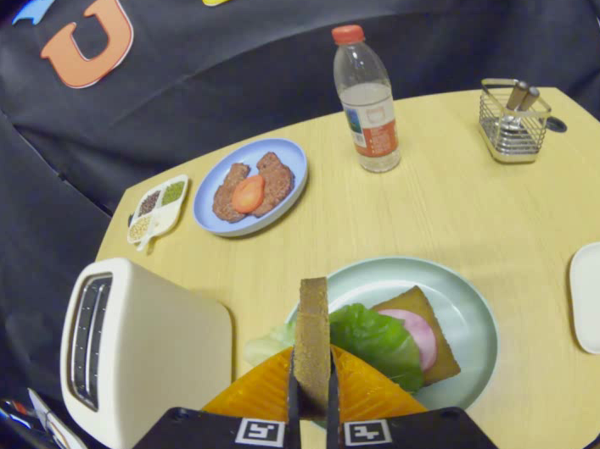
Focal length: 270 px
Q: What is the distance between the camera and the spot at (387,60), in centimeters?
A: About 50.2 cm.
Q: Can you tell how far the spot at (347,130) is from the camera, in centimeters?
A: About 47.4 cm.
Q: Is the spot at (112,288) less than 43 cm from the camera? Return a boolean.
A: True
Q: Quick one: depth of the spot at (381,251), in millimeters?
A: About 309 mm.
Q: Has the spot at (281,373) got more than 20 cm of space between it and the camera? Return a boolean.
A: False
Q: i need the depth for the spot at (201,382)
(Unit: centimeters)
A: About 20.7 cm.
